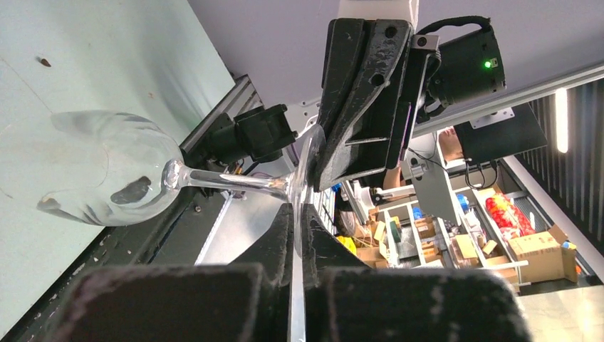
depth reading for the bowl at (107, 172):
0.5ft
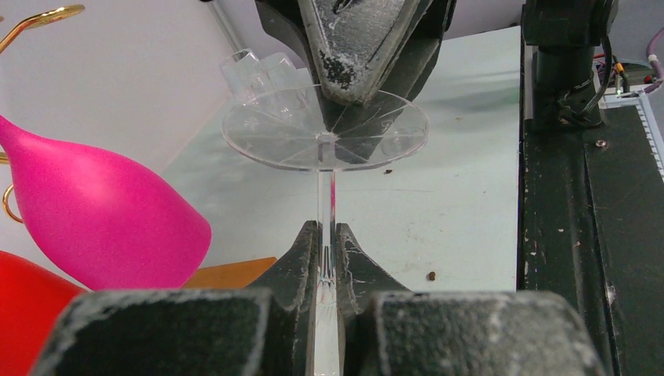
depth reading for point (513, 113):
1.6ft
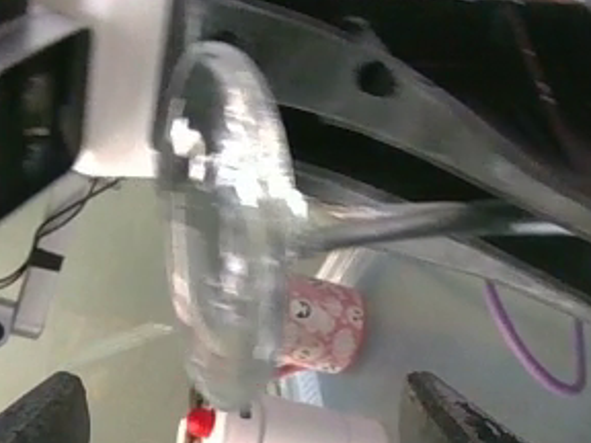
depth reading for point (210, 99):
0.6ft
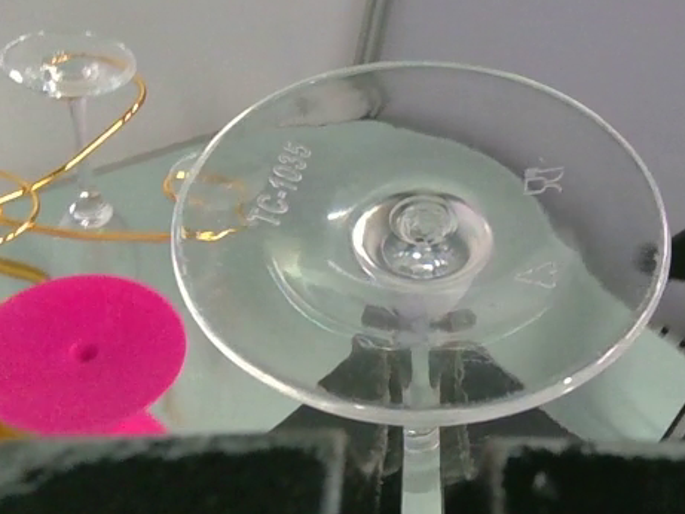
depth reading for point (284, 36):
3.1ft
